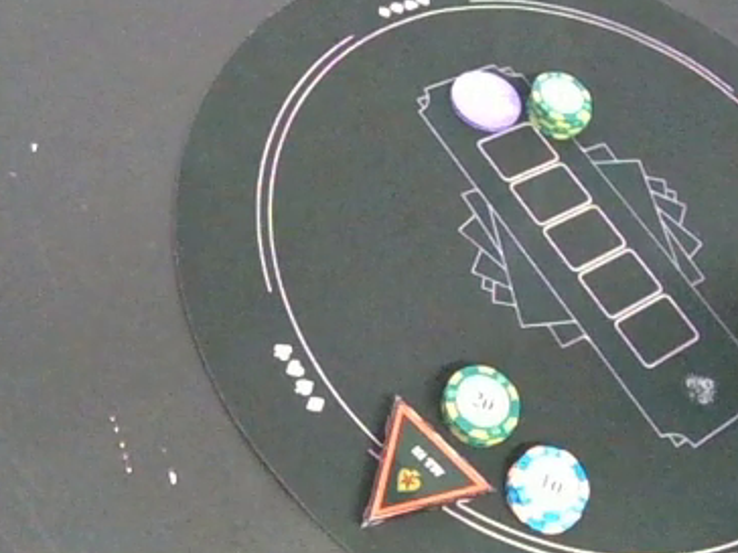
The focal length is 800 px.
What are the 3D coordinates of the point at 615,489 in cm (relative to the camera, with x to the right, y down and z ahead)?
(13.0, 11.2, 41.0)

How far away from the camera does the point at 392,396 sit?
1.349ft

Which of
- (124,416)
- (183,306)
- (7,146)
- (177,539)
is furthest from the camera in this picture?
(7,146)

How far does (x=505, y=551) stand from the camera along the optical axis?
381 mm

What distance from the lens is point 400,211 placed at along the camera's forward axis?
18.62 inches

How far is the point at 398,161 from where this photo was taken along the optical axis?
49.1 cm

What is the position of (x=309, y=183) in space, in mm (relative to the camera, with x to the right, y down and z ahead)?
(-35, -53, 470)

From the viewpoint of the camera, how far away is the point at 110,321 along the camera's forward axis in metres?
0.402

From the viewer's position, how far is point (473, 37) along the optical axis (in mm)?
559

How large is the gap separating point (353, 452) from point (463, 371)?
2.80 inches

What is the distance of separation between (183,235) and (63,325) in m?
0.079

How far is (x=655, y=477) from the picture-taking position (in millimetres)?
419

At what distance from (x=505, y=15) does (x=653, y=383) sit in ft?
0.930

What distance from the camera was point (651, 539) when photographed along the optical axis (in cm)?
40.0

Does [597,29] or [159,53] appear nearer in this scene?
[159,53]

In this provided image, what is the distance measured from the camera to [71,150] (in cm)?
44.9

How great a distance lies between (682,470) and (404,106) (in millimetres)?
274

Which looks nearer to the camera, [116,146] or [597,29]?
[116,146]

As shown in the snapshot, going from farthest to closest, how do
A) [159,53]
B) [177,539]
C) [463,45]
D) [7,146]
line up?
[463,45] → [159,53] → [7,146] → [177,539]

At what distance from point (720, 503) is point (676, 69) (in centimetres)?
32.0

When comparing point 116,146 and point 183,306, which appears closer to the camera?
point 183,306

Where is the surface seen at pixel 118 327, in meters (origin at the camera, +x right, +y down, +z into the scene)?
(-0.127, 0.026, 0.402)

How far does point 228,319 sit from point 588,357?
0.662ft
